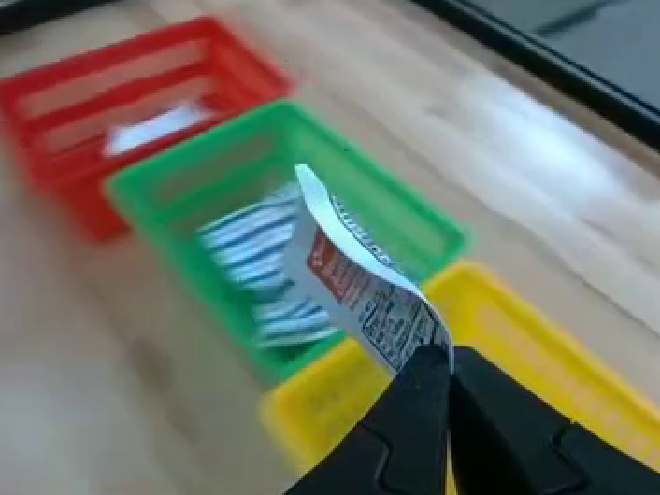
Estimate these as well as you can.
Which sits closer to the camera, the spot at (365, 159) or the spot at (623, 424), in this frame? the spot at (623, 424)
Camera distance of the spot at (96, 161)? approx. 0.366 m
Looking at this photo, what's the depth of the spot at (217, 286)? approx. 0.327 m
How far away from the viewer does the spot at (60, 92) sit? approx. 0.405 m
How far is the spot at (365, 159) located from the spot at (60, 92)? approx. 0.210 m
